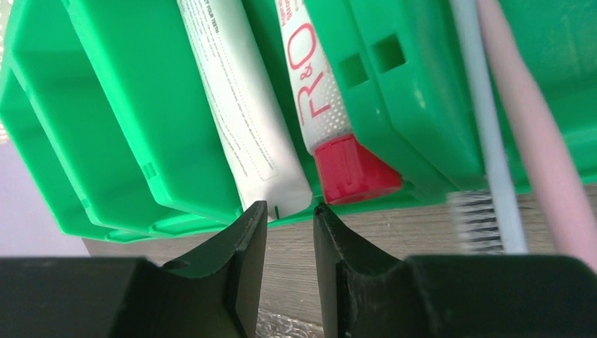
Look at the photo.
what is the distance from camera to the surface at <243, 141> minus the distance to the surface at <401, 194>
0.032 m

How far is the surface at <134, 203> from where the picture was taken?
0.242 m

From this vantage point, how far off is the surface at <539, 24>?
0.106 m

The surface at <39, 14> closer than the surface at <574, 234>?
No

Need depth of the surface at <274, 155> from the camera.
0.138 m

